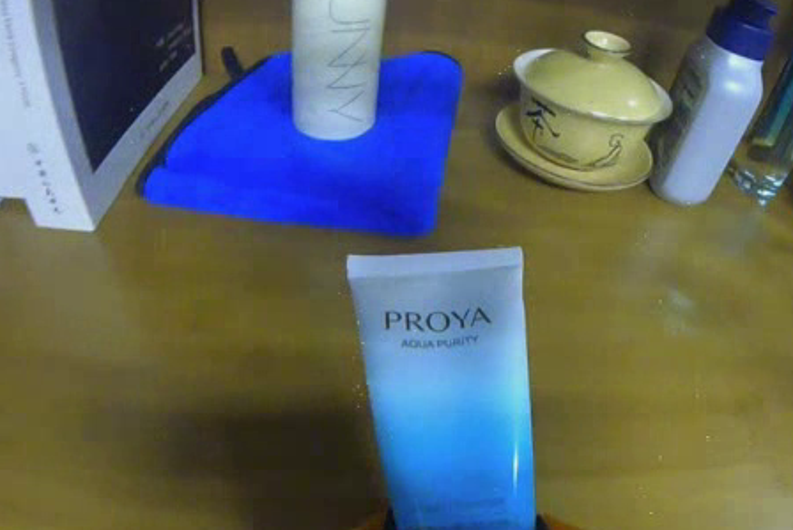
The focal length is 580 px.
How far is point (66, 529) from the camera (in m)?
0.135
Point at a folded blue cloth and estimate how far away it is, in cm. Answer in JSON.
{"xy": [319, 160], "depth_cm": 25.0}
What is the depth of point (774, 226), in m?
0.300
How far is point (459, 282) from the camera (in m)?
0.116
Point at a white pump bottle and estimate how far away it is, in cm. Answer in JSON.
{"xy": [342, 0], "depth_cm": 21.3}
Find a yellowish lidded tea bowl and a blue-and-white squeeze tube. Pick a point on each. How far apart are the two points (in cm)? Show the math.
Yellowish lidded tea bowl: pixel (585, 107), depth ~ 24.7 cm
Blue-and-white squeeze tube: pixel (448, 417), depth ~ 11.9 cm
Offset across the image ~ 13.6 cm
Depth offset = 24.7 - 11.9 = 12.8 cm
Straight-line distance = sqrt(offset across the image**2 + depth offset**2) = sqrt(13.6**2 + 12.8**2) = 18.7 cm
